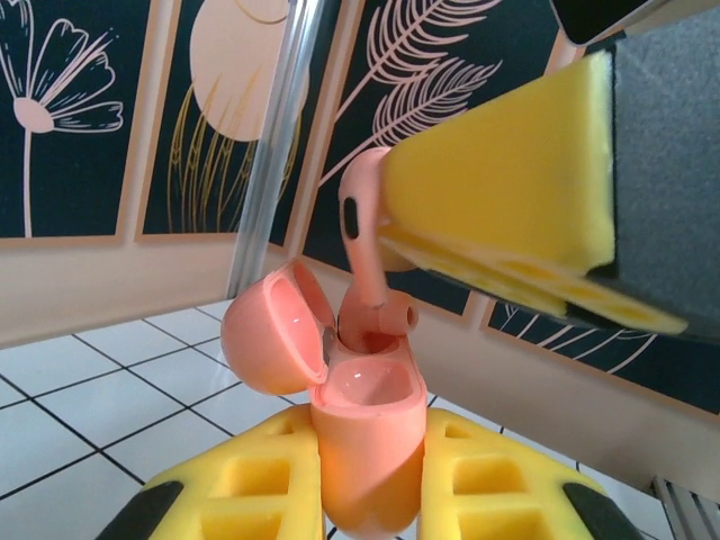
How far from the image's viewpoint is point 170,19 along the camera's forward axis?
565 millimetres

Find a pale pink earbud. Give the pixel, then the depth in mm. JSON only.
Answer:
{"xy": [362, 231], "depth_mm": 87}

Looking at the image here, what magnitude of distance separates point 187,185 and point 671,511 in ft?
2.562

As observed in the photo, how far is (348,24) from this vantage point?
0.737 m

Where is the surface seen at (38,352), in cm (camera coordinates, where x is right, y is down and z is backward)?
(-35.1, 8.8, -48.5)

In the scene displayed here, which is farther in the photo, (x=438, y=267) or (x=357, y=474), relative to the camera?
(x=438, y=267)

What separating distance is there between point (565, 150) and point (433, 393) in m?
0.702

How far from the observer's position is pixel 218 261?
80.6 cm

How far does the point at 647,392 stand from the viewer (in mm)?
602

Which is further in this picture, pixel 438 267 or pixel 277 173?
pixel 277 173

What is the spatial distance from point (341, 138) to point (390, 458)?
2.431 feet

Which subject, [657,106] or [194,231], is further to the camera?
[194,231]

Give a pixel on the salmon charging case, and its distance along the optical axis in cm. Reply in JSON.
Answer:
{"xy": [367, 450], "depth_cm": 7.2}

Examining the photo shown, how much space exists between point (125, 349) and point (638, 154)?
58.8 centimetres

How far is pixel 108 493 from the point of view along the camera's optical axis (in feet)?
1.114

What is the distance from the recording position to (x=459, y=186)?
75 mm

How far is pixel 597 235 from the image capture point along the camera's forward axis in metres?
0.065

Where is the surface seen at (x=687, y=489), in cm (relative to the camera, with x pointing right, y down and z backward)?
(44.2, 29.1, -59.1)

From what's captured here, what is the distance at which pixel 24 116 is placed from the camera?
1.510 feet
